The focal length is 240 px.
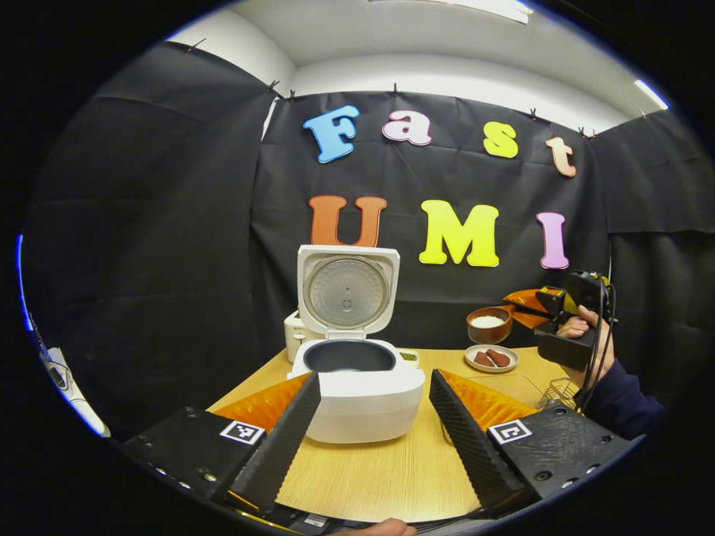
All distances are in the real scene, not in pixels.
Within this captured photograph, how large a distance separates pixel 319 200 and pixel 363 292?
23.62 inches

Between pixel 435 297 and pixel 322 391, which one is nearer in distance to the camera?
pixel 322 391

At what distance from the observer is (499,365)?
60.6 centimetres

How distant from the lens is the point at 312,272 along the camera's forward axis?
508 mm

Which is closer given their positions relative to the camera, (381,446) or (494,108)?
(381,446)

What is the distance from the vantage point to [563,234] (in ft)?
2.629

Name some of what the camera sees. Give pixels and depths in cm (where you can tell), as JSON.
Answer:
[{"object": "wooden table", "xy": [384, 470]}, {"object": "wire chopstick holder", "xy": [561, 390]}, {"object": "brown bowl", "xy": [488, 324]}, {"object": "white rice cooker", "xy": [363, 397], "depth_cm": 29.6}]

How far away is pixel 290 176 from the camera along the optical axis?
0.949m

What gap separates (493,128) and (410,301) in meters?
1.069

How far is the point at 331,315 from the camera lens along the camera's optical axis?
20.80 inches

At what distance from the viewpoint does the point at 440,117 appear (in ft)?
2.929

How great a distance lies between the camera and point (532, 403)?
384mm

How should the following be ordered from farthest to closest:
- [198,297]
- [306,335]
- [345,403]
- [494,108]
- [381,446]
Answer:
1. [494,108]
2. [198,297]
3. [306,335]
4. [381,446]
5. [345,403]

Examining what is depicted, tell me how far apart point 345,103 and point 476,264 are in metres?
1.097

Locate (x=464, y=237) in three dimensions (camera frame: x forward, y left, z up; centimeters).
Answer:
(90.5, -44.0, 14.8)

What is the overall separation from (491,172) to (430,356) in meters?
0.940

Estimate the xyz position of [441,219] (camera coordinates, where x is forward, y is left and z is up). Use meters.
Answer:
(0.917, -0.342, 0.228)

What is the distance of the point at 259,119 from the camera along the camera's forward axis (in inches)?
33.90
